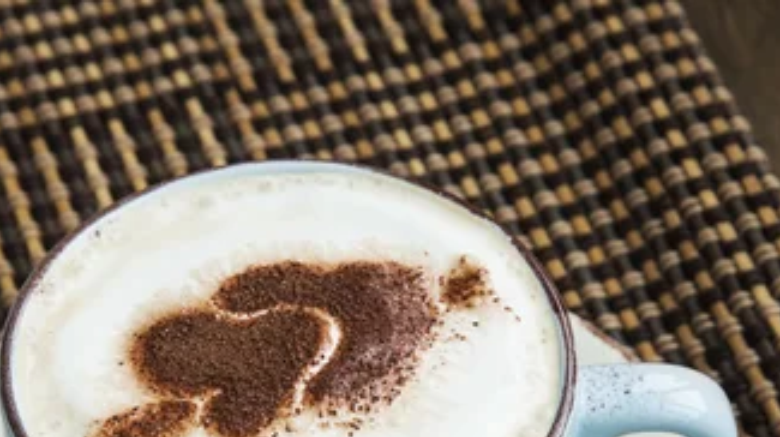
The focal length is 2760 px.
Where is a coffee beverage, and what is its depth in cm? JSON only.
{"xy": [289, 366], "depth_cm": 44.3}
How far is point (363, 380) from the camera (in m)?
0.441
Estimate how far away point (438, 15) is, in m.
0.615
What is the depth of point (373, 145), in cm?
59.3
